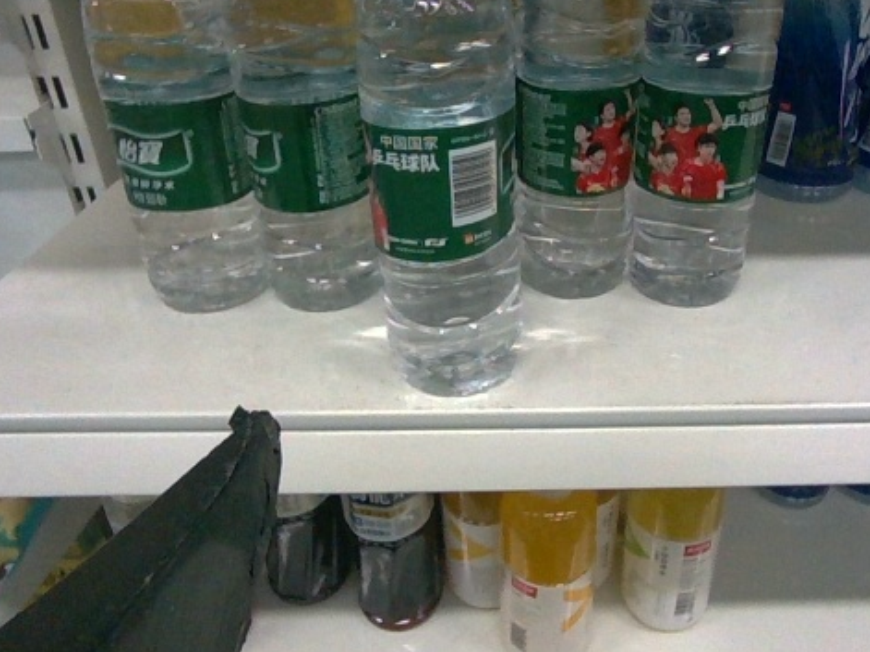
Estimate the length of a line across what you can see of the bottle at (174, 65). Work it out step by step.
Physical size ≈ 5.8 cm
Edges: (96, 79), (225, 57)
Size in pixels = √((225 − 96)² + (79 − 57)²) = 131 px
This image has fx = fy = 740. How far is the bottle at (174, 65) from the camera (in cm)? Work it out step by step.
Depth = focal length × physical size / size in pixels = 740 × 5.8 / 131 = 32.8 cm
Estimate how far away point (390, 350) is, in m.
0.365
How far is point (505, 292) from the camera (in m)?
0.322
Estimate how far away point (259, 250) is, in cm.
39.1
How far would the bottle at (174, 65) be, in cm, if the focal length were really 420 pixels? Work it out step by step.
Depth = focal length × physical size / size in pixels = 420 × 5.8 / 131 = 18.6 cm
